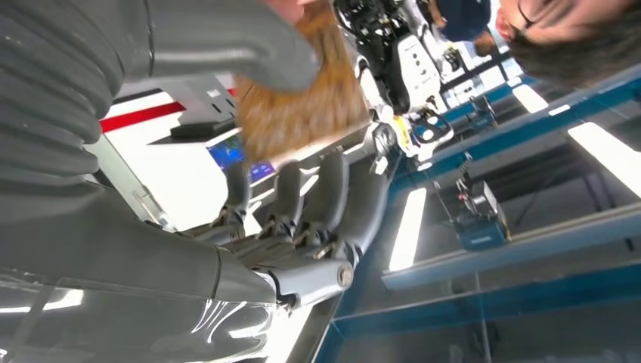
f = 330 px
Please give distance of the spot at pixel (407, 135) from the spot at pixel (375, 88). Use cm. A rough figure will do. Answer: Roughly 37 cm.
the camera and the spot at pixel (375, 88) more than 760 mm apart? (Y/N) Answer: Y
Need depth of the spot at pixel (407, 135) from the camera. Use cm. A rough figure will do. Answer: 196 cm.
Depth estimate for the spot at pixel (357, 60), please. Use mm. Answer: The depth is 1719 mm.
